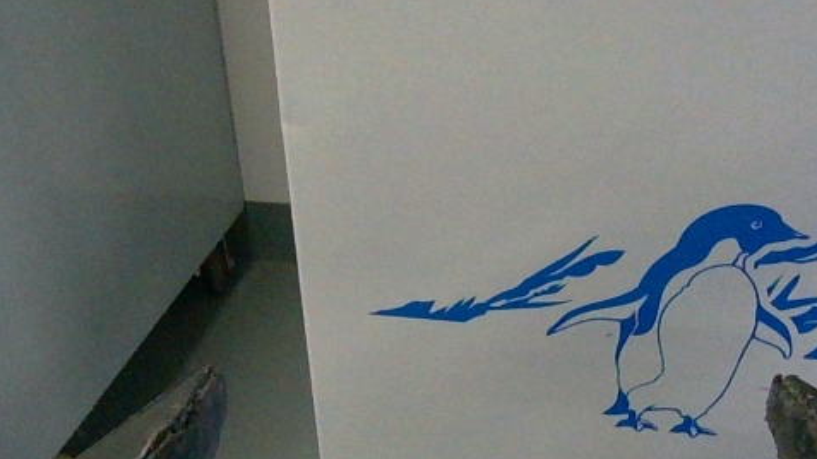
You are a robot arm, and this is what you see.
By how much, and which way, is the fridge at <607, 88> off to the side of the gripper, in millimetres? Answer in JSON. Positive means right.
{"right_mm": 56}
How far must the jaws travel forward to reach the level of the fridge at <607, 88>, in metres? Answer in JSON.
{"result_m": 0.175}
